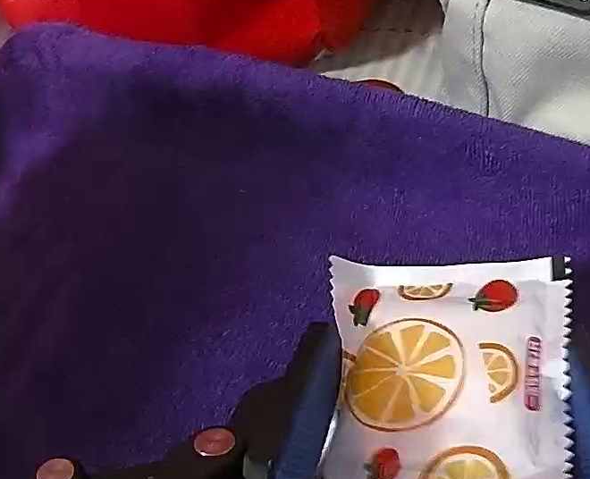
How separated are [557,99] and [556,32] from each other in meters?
0.02

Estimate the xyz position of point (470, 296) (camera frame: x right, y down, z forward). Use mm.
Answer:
(39, 13, 118)

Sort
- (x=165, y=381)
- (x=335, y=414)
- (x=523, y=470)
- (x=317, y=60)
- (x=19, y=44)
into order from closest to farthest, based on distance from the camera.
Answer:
(x=523, y=470), (x=335, y=414), (x=165, y=381), (x=317, y=60), (x=19, y=44)

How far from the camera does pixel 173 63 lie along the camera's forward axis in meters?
0.21

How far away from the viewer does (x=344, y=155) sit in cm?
18.0

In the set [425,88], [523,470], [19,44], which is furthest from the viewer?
[19,44]

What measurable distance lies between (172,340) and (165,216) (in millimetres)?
50

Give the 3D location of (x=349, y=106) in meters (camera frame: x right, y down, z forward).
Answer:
(0.017, -0.042, 0.170)

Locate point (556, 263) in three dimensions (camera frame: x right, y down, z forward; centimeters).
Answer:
(5.9, 0.6, 11.6)

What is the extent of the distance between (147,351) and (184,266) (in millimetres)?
33

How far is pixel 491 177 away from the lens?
0.15 meters

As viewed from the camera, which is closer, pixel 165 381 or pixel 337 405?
pixel 337 405

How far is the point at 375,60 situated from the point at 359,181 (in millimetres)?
75

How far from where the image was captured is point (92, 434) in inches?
6.92

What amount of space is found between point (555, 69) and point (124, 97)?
6.97 inches

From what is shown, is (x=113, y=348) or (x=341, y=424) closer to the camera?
(x=341, y=424)

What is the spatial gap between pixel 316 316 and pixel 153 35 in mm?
148

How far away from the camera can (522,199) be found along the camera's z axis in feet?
0.48

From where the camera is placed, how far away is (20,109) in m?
0.27

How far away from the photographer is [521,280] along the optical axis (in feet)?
0.38

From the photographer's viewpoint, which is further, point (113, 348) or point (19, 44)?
point (19, 44)

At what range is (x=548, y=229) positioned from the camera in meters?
0.14

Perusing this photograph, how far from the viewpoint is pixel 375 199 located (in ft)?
0.58
